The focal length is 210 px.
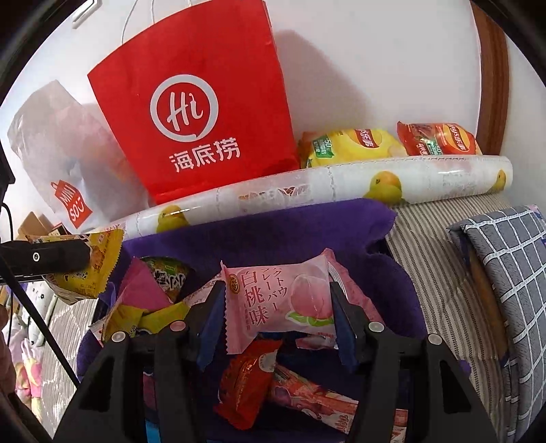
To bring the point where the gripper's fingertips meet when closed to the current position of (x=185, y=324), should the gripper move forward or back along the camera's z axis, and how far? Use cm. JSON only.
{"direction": "back", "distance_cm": 5.4}

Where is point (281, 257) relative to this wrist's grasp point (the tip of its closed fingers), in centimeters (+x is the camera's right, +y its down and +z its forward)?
(0.3, -1.1, 8.3)

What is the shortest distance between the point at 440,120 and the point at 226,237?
1.525 ft

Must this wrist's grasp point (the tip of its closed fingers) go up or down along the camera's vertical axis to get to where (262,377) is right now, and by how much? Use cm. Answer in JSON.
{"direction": "down", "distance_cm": 5.9}

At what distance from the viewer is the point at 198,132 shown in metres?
0.210

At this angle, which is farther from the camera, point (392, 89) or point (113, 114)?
point (392, 89)

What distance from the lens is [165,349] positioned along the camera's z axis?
60 mm

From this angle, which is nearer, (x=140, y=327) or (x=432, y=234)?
(x=140, y=327)

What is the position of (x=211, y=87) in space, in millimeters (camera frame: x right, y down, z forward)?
(-68, -149, 172)

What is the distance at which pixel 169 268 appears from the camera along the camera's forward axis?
0.197m

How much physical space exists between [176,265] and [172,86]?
197mm

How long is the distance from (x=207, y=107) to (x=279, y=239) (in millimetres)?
164

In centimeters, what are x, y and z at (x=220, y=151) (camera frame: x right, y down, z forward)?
(-6.7, -9.5, 23.1)

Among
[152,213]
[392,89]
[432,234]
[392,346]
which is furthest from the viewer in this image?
[392,89]

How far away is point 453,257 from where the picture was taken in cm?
17.5

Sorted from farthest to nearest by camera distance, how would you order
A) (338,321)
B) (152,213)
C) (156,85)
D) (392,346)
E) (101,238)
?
1. (152,213)
2. (156,85)
3. (101,238)
4. (338,321)
5. (392,346)

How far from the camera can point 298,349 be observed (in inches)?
5.44

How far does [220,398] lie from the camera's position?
0.115 metres

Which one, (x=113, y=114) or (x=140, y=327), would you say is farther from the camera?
(x=113, y=114)

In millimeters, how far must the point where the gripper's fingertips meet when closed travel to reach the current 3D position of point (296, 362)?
61

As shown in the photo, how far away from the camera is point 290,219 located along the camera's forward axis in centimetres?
21.7

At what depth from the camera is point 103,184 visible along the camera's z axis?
9.18 inches

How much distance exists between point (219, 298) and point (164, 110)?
0.214 metres

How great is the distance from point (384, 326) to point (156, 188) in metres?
0.315

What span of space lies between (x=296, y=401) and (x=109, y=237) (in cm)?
16.9

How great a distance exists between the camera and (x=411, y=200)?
216 mm

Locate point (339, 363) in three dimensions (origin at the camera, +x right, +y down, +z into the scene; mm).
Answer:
(47, 99, 132)
